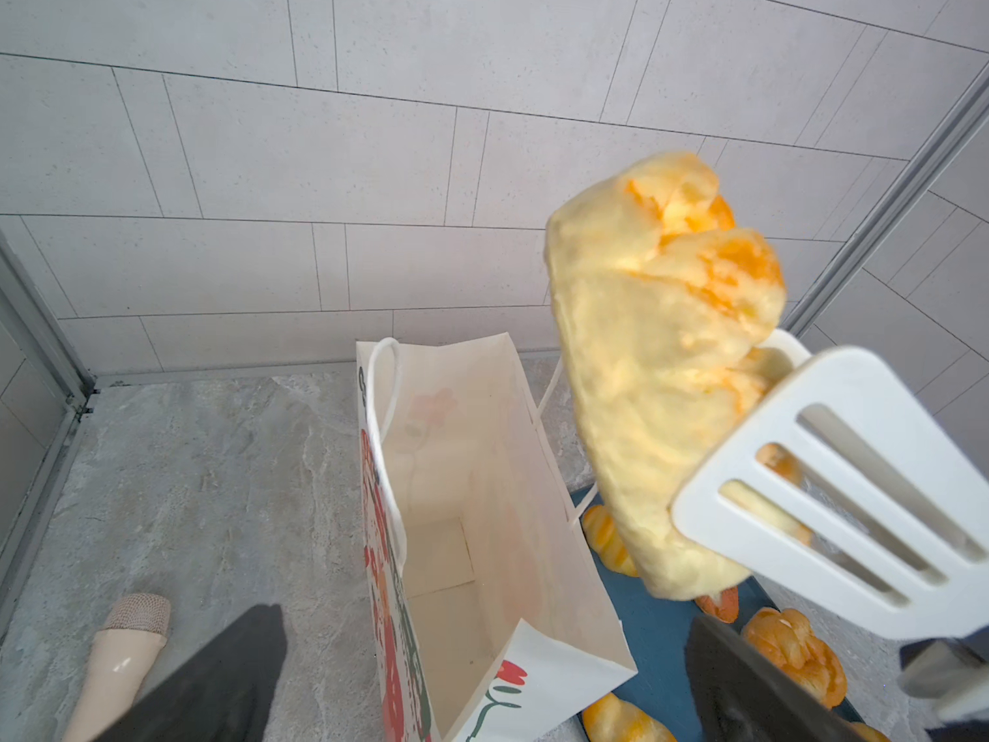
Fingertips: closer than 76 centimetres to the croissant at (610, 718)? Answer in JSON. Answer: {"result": true}
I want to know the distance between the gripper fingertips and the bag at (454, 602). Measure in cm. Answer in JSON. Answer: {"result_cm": 38.3}
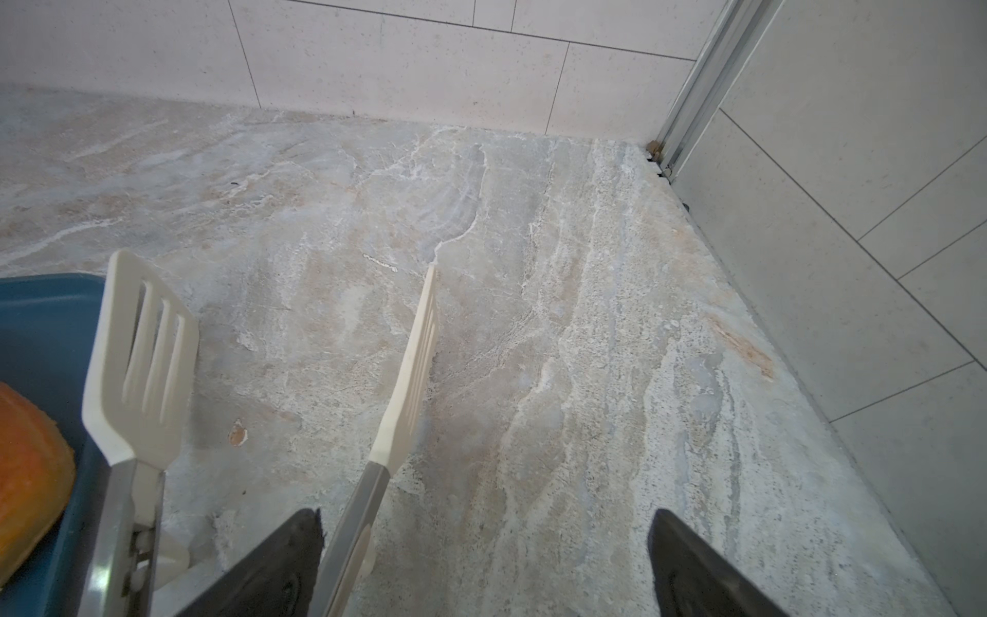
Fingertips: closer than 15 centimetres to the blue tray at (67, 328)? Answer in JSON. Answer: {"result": false}
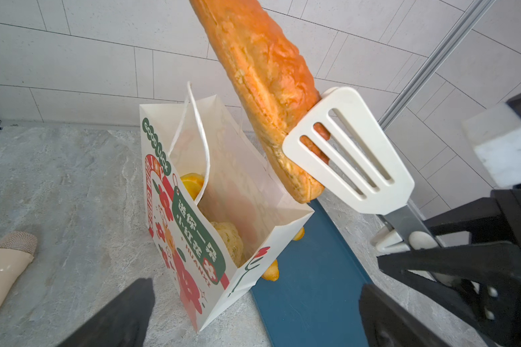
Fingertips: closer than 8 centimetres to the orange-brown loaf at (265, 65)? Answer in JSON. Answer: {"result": false}
